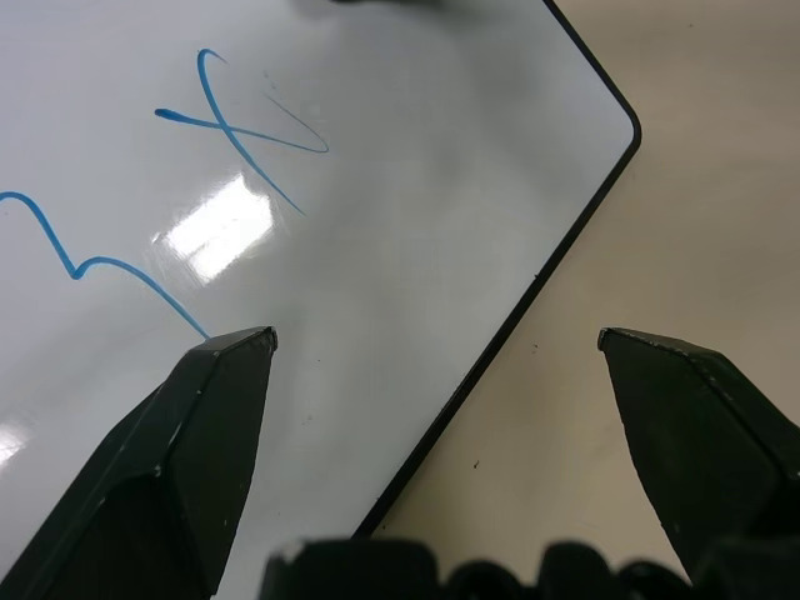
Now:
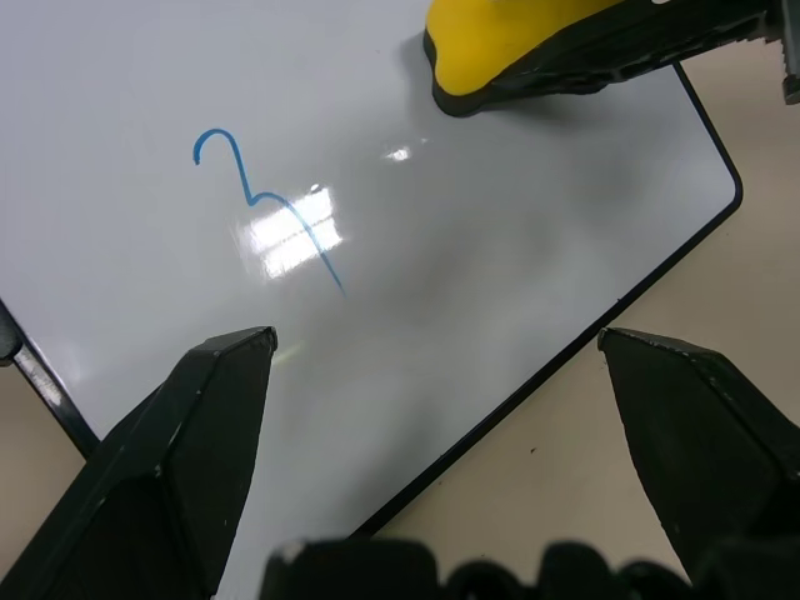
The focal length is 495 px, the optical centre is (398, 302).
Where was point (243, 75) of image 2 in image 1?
[76, 138]
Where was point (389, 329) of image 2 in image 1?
[320, 389]
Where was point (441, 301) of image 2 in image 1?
[372, 342]
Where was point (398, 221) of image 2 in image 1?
[303, 266]
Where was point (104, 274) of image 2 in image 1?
out of view
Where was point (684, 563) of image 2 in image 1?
on the gripper
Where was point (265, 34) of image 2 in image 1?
[92, 81]
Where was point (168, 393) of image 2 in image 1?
on the gripper
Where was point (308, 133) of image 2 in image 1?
[174, 189]
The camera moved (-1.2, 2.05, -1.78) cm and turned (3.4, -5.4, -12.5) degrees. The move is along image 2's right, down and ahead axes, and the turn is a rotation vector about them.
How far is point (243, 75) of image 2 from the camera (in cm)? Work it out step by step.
In image 1: (76, 138)
Lens distortion: small
With the camera's turn undone = (76, 138) rotated by (-3.4, 5.4, 12.5) degrees = (180, 121)
Disparity in x = 180 − 243 = -63 px
Pixels from centre = 180 − 398 = -218 px
Depth = (focal length × move right − pixels from centre × move ahead) ÷ disparity = (495 × (-1.2) − (-218) × (-1.78)) ÷ (-63) = (-594 − 388.04) ÷ (-63) = -982.04 ÷ (-63) = 15.6 cm
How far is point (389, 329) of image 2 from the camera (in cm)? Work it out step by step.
In image 1: (320, 389)
Lens distortion: small
With the camera's turn undone = (320, 389) rotated by (-3.4, 5.4, 12.5) degrees = (346, 404)
Disparity in y = 404 − 329 = 75 px
Pixels from centre = 404 − 302 = 102 px
Depth = (focal length × move down − pixels from centre × move ahead) ÷ disparity = (495 × 2.05 − 102 × (-1.78)) ÷ 75 = (1014.75 − (-181.56)) ÷ 75 = 1196.31 ÷ 75 = 16.0 cm
